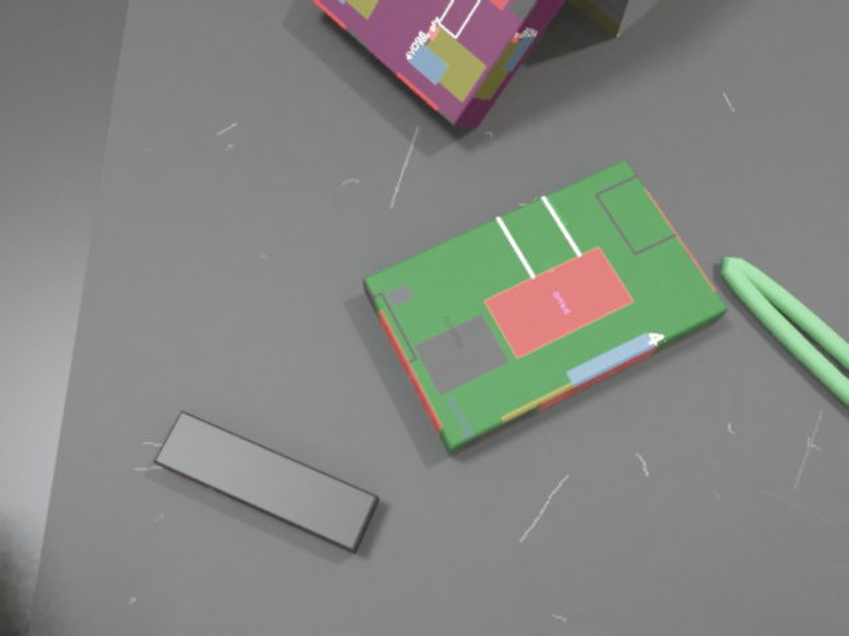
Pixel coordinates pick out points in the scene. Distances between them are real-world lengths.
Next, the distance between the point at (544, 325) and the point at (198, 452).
12 cm
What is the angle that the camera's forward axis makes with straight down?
21°
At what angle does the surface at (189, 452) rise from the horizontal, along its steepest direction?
0°
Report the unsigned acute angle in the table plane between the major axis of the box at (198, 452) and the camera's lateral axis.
23°
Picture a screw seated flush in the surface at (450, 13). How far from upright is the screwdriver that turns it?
43°
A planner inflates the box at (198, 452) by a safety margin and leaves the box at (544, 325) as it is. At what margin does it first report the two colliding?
3 cm
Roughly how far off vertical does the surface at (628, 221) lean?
90°
